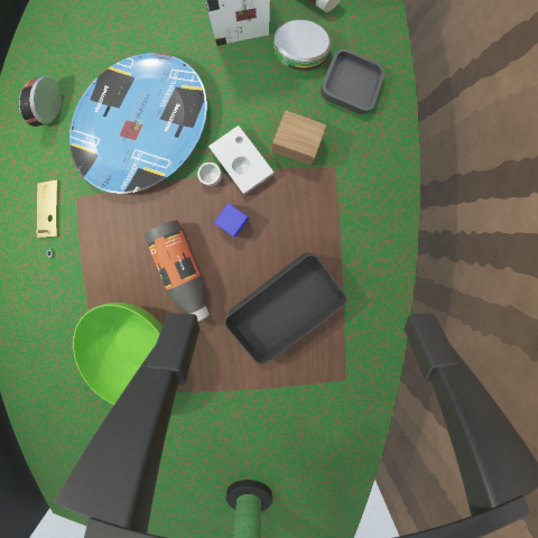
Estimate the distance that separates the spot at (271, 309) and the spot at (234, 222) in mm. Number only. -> 136
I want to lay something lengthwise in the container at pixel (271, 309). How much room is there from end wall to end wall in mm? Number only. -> 151
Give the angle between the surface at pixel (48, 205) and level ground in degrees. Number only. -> 0
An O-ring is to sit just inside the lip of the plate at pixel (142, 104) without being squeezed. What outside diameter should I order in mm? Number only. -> 224
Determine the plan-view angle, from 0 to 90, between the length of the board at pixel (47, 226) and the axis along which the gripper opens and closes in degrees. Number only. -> 89
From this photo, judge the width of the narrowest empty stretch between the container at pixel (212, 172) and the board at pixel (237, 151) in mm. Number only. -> 6
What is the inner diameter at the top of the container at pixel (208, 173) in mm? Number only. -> 26
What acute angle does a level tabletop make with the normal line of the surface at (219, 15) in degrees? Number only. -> 0
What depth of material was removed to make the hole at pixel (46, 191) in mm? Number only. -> 5
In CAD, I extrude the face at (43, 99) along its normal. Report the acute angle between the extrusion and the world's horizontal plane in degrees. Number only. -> 0
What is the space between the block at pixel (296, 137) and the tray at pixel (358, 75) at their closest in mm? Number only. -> 58
